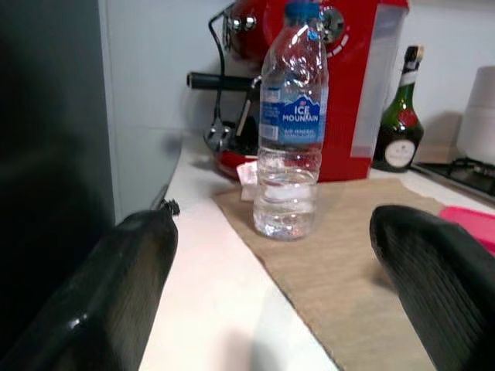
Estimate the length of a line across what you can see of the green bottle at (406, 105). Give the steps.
Actual size ~ 24.1 cm
Opposite edges: (392, 171), (419, 46)
Apparent size = sqrt((419 - 392)**2 + (171 - 46)**2) = 128 px
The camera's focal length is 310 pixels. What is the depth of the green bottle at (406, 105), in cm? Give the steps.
Depth = focal length * actual size / apparent size = 310 * 24.1 / 128 = 58.4 cm
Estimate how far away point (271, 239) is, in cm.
31.4
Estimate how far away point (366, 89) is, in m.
0.46
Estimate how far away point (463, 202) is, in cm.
49.6
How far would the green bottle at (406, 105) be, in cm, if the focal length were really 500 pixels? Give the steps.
Depth = focal length * actual size / apparent size = 500 * 24.1 / 128 = 94.1 cm
